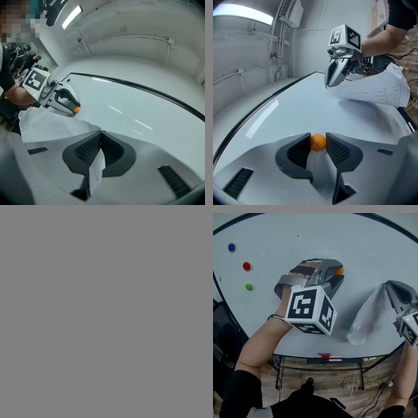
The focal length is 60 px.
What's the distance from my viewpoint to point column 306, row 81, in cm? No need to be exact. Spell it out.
thirty-four centimetres
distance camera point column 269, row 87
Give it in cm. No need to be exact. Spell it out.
one hundred twenty-seven centimetres
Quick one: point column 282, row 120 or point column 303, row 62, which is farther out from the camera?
point column 303, row 62
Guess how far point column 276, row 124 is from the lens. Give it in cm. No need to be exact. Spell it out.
eleven centimetres
